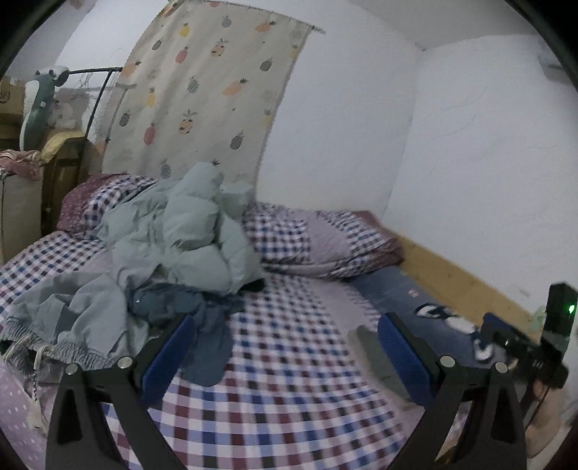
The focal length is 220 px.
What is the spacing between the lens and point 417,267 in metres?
1.20

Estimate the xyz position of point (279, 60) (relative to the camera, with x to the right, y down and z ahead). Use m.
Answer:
(-0.038, -1.279, 1.086)

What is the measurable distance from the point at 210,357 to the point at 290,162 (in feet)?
4.12

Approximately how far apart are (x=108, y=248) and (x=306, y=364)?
81.9 centimetres

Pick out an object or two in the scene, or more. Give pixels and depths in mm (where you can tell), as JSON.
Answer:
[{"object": "checked sheet", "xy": [289, 391], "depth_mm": 448}, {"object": "elastic hem", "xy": [77, 354]}]

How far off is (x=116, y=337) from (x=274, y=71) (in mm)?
1589

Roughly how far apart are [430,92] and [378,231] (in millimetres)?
1379

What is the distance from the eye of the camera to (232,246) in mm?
726

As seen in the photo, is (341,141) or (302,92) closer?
(302,92)

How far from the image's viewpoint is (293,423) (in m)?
0.34

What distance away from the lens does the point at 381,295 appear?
109.0cm

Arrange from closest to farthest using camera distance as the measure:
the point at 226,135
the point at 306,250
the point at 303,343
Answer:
the point at 303,343 → the point at 306,250 → the point at 226,135

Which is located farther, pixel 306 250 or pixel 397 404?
pixel 306 250

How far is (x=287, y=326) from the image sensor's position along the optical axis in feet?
2.29

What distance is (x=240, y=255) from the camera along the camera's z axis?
721mm

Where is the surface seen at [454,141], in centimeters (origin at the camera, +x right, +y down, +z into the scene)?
(115.2, -74.4, 104.3)

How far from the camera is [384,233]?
1.26 m

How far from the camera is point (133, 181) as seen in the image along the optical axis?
0.92 metres
